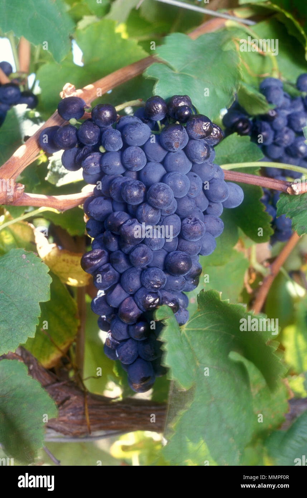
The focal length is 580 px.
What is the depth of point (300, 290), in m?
0.557
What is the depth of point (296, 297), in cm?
55.1
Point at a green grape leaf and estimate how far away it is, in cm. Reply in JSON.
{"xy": [220, 381], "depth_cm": 36.5}
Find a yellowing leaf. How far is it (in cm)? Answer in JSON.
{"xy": [62, 262], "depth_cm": 42.3}
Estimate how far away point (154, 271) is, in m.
0.320
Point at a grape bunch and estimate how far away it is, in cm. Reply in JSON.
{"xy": [144, 214], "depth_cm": 31.2}
